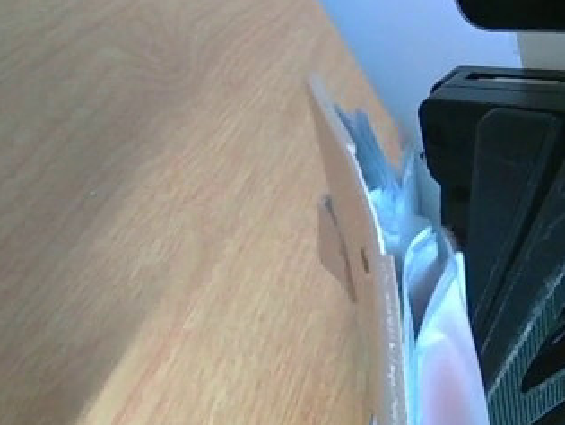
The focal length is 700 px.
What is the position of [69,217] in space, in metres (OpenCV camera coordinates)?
(-0.078, 0.002, 0.276)

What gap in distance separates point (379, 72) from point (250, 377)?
0.382 m

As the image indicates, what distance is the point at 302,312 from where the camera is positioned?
1.236ft

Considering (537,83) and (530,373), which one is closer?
(530,373)

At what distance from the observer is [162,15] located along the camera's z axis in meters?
0.384

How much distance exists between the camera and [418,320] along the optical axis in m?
0.117

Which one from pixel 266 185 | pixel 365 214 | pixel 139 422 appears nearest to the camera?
pixel 365 214

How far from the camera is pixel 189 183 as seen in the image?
0.344 metres

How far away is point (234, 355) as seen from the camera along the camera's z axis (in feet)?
1.047

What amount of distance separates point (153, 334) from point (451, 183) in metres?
0.150

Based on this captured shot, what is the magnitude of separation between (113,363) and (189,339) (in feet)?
0.138

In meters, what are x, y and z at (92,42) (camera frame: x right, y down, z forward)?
(-0.082, -0.075, 0.329)

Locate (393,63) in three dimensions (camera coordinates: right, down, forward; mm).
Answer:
(100, -133, 624)

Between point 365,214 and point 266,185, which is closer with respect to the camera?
point 365,214

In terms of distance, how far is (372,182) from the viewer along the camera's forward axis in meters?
0.122

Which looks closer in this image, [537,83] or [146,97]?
[537,83]

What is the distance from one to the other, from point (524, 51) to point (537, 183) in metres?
0.049

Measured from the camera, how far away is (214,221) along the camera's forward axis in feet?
1.140

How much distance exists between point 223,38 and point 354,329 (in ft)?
0.616

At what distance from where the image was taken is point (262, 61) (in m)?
0.455

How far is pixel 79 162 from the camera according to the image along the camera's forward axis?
29.2cm

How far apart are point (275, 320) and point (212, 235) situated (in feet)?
0.175

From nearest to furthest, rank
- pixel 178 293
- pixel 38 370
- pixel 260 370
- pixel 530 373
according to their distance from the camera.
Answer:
pixel 530 373 → pixel 38 370 → pixel 178 293 → pixel 260 370
